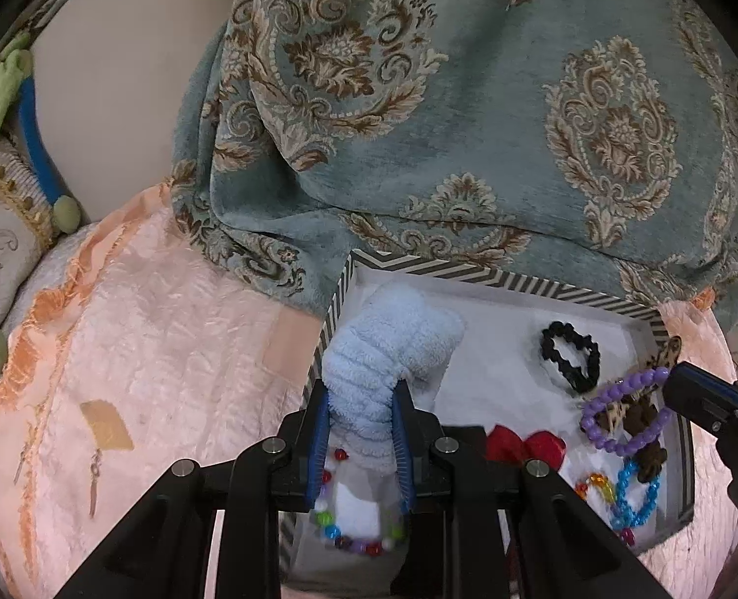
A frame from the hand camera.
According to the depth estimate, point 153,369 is 191 mm from the camera.
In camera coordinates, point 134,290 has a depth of 229 mm.
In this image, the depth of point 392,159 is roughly 252 mm.
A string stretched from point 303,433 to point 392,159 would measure 241 mm.
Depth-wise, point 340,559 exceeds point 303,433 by 39 mm.
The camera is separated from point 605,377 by 198 mm.
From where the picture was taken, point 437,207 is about 258 mm away.
